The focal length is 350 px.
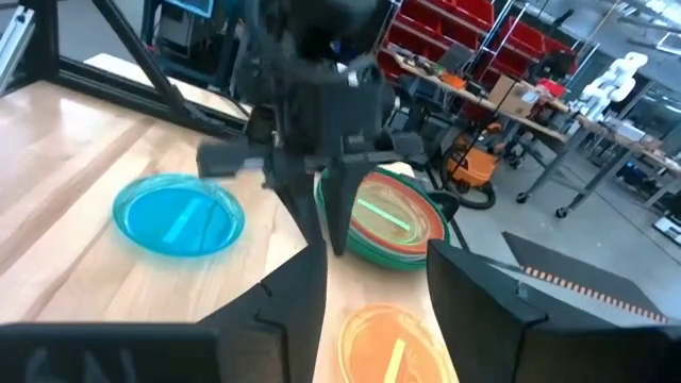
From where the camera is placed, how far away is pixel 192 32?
8.168 feet

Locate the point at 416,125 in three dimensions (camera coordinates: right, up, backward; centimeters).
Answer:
(63.0, 59.0, -288.6)

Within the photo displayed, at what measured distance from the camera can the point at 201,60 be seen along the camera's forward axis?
106.62 inches

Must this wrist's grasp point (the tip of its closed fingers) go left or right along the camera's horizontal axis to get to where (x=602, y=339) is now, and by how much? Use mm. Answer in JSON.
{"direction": "right", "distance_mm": 22}

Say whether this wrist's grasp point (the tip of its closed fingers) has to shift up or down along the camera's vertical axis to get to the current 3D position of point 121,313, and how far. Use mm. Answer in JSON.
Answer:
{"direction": "down", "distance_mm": 94}

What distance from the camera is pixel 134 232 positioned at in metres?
0.40

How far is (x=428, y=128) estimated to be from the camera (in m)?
2.95

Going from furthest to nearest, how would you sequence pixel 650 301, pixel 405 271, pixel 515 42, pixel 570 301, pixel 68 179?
pixel 515 42
pixel 650 301
pixel 570 301
pixel 405 271
pixel 68 179

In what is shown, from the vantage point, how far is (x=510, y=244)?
2642 millimetres

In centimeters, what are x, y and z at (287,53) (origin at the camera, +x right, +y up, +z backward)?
(-4.0, 10.6, -25.5)

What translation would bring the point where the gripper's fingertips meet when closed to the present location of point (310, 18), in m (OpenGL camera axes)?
(-0.031, 0.134, -0.115)

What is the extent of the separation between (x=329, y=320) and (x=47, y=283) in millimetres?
286

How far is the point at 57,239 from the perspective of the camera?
0.35 meters

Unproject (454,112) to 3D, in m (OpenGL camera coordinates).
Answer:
(1.109, 0.812, -3.352)

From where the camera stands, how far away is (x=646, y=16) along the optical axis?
4.47 metres

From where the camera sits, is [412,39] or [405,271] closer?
[405,271]

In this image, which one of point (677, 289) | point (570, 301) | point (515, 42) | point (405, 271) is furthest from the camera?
point (515, 42)

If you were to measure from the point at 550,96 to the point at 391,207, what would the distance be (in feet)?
11.06

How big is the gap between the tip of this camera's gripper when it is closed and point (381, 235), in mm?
409

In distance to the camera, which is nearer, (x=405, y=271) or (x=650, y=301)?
(x=405, y=271)

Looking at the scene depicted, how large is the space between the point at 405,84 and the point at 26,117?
10.152 feet

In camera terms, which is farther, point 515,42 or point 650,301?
point 515,42

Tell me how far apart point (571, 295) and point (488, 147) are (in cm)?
131.8

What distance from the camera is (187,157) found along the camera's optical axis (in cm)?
55.2

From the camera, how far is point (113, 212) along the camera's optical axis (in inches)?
15.75

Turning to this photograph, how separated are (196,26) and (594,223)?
4.41m

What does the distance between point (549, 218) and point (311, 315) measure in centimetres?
392.2
